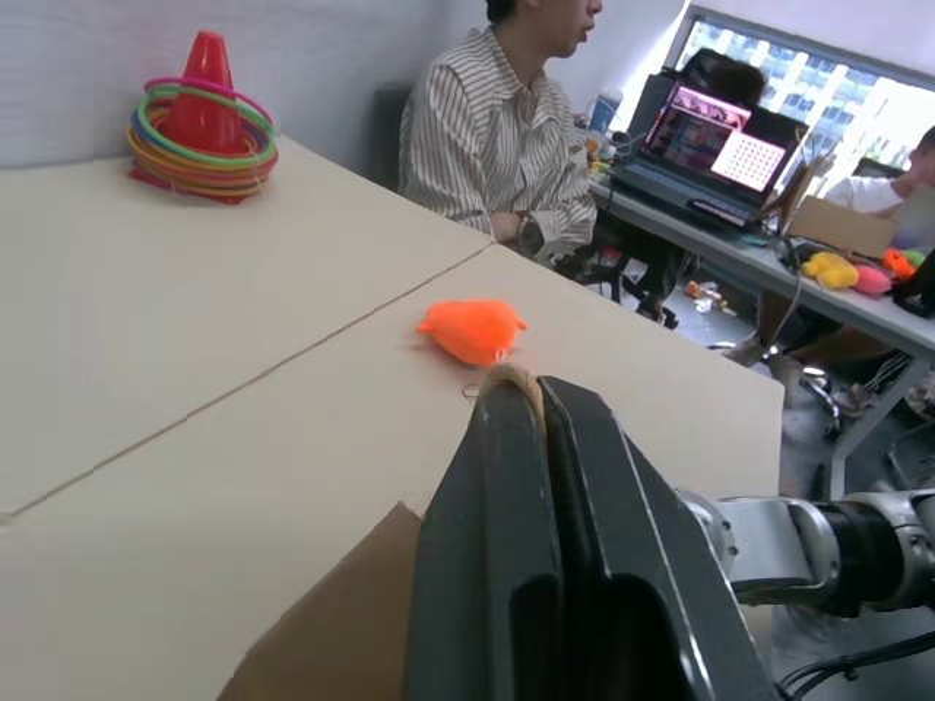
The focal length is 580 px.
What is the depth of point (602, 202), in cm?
119.3
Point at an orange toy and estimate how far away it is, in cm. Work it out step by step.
Position in the image: (475, 329)
Edge pixels: (440, 302), (510, 350)
Size in pixels = sqrt((510 - 440)^2 + (350 - 302)^2) = 85 px
Actual size ≈ 7.8 cm
Depth = focal length * actual size / size in pixels = 580 * 7.8 / 85 = 53.2 cm
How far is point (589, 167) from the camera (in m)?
1.253
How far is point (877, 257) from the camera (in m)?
1.164
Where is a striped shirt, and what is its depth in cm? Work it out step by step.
Position in the image: (488, 145)
Edge pixels: (411, 95), (588, 178)
Size in pixels = sqrt((588 - 411)^2 + (178 - 95)^2) = 195 px
Actual size ≈ 37.9 cm
Depth = focal length * actual size / size in pixels = 580 * 37.9 / 195 = 112.7 cm
